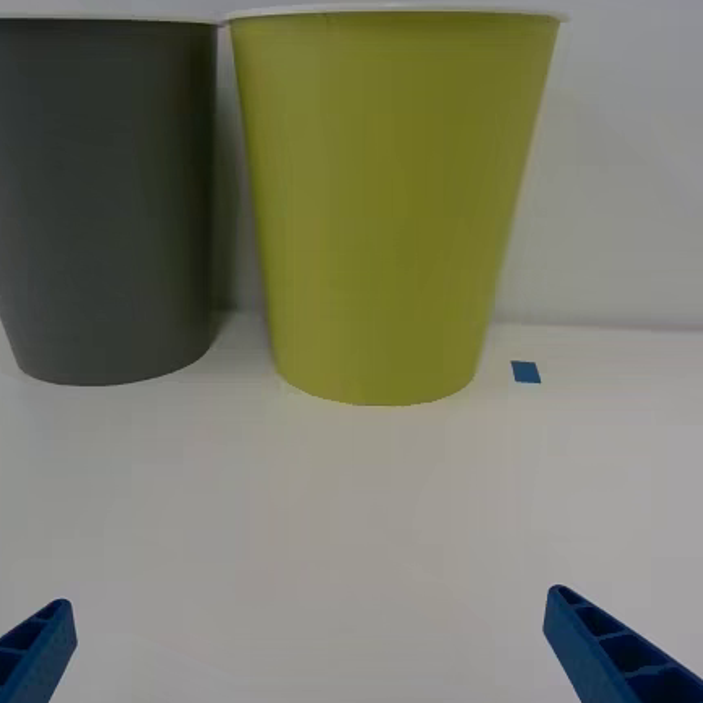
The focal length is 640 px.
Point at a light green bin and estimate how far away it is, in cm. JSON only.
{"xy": [387, 200], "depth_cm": 35.7}
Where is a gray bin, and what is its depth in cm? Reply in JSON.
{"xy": [94, 200], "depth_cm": 38.9}
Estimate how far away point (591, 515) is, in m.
0.332
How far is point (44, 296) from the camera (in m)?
0.422
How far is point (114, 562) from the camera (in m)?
0.301
